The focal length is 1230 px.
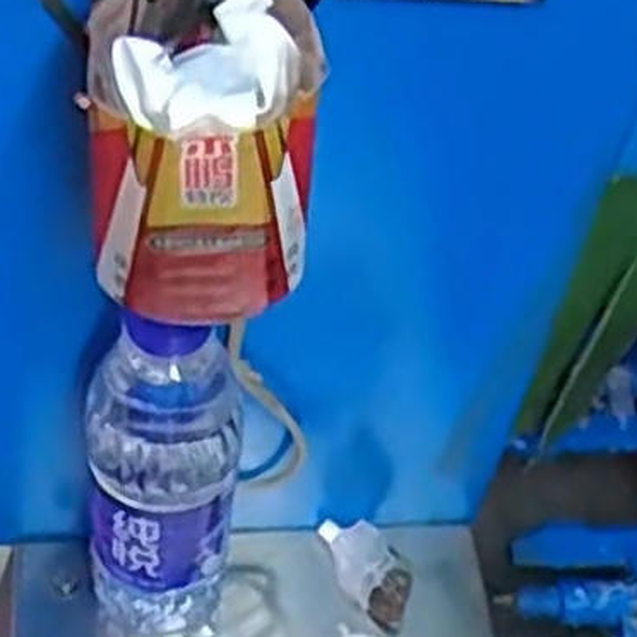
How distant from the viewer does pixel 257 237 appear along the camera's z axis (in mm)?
359

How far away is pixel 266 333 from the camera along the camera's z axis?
2.096 ft

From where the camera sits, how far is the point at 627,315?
60.2 centimetres

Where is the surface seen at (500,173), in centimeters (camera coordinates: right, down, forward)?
(6.8, -5.5, 48.3)

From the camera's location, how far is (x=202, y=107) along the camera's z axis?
0.325 meters

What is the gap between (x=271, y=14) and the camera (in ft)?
1.175

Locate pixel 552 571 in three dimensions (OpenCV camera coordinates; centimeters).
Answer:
(12.5, 13.6, 67.3)

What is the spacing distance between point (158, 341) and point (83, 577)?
0.732 feet

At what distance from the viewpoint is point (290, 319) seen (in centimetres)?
63.3

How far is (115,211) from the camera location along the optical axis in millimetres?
350

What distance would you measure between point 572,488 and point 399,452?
204 mm

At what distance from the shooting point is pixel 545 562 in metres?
0.673

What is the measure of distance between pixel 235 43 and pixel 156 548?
0.239 metres

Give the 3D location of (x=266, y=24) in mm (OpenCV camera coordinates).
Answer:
(-15, -82, 352)

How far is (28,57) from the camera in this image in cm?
43.8

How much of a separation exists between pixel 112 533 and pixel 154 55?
23.9 cm
